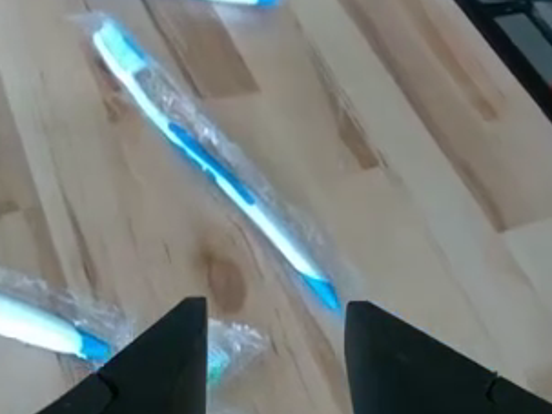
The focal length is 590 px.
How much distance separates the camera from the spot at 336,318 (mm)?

268 mm

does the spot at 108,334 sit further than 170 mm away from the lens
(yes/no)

yes

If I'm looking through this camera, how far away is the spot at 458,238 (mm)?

317 mm

